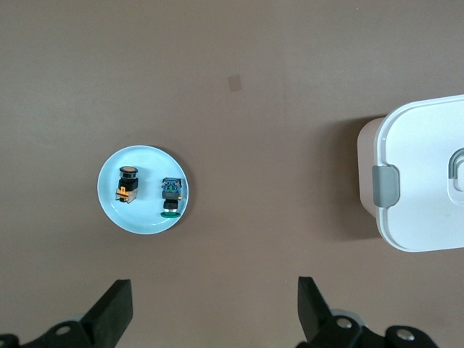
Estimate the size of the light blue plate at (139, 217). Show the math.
Physical size ≈ 18.4 cm
Opposite edges: (97, 189), (188, 189)
Size in pixels = 188 - 97 = 91 px
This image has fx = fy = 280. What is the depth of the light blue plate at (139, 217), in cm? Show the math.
Depth = focal length × physical size / size in pixels = 280 × 18.4 / 91 = 56.6 cm
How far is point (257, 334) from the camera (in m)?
0.643
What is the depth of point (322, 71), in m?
0.537
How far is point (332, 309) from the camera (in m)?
0.631
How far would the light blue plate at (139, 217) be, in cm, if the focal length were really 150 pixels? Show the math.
Depth = focal length × physical size / size in pixels = 150 × 18.4 / 91 = 30.3 cm
